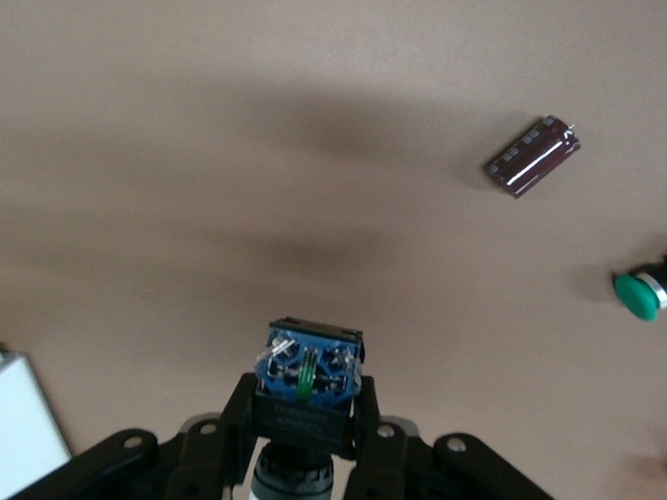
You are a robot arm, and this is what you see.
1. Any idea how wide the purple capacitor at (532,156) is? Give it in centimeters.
Just about 3.2 centimeters.
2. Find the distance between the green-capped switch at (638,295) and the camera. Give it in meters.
The depth is 0.298 meters.
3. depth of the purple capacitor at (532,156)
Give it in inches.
About 10.4 inches.
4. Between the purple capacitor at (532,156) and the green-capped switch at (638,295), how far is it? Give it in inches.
Around 5.5 inches.
